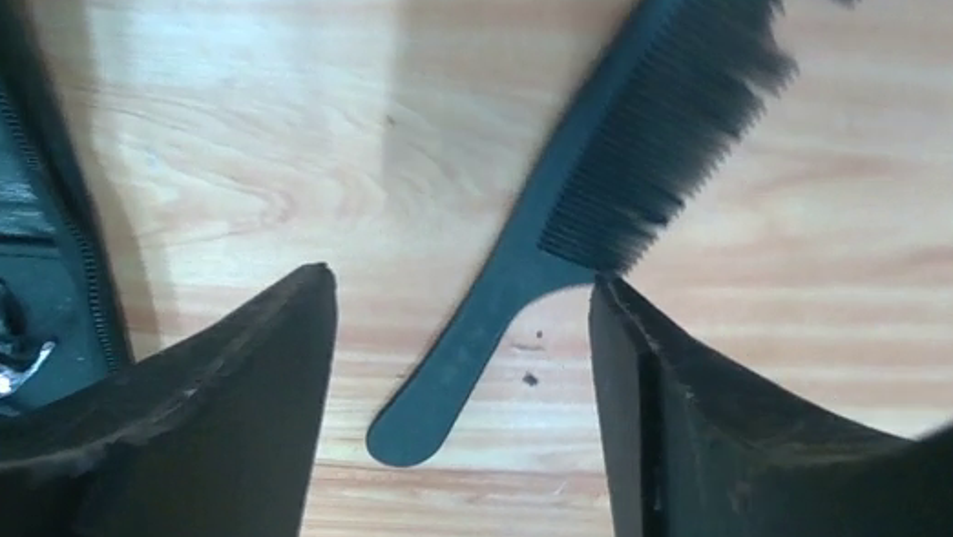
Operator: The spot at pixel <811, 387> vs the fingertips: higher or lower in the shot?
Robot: Lower.
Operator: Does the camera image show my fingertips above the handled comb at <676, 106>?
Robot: No.
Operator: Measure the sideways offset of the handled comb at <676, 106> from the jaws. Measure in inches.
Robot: 1.7 inches right.
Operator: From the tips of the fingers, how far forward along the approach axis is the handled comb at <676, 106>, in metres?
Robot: 0.036 metres.
